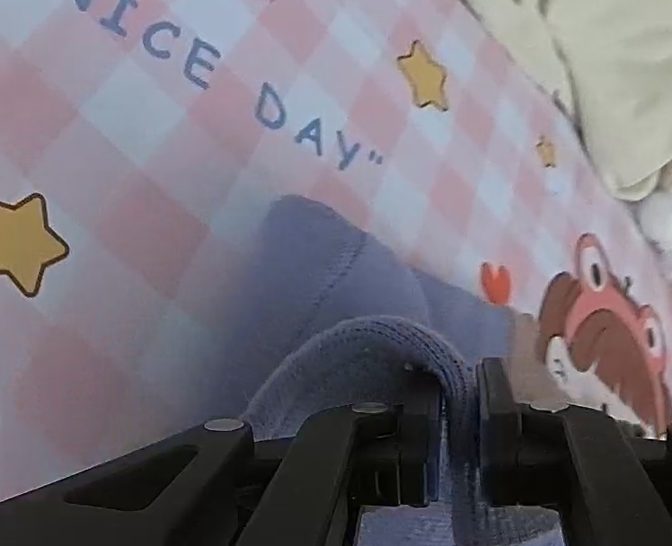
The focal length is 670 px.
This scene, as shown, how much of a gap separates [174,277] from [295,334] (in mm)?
44

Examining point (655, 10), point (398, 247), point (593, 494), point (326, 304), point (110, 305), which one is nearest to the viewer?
point (593, 494)

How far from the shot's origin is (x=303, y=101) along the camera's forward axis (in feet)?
0.780

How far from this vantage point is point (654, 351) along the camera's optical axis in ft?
1.399

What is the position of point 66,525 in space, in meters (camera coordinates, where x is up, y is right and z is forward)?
(-0.030, -0.033, 0.071)

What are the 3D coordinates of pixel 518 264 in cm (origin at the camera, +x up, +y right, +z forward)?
(0.4, 9.0, 32.1)

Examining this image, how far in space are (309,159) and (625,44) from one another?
258 mm

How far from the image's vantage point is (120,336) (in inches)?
6.80

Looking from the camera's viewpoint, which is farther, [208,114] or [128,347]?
[208,114]

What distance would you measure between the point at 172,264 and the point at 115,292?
0.81 inches

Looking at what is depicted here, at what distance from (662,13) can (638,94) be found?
58 millimetres

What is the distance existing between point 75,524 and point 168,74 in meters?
0.158

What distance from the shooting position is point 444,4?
0.321 m

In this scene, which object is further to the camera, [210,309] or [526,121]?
[526,121]

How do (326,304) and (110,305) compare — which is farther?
(326,304)

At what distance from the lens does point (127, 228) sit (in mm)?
180

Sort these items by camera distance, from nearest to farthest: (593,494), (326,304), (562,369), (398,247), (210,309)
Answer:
1. (593,494)
2. (210,309)
3. (326,304)
4. (398,247)
5. (562,369)

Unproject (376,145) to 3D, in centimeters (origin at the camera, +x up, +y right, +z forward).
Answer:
(5.0, 1.6, 26.3)

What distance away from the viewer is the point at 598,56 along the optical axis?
0.375 metres

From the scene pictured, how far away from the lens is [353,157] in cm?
25.1

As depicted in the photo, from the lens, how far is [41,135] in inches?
6.53

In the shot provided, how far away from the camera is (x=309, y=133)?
237 mm

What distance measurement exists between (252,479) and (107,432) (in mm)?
82
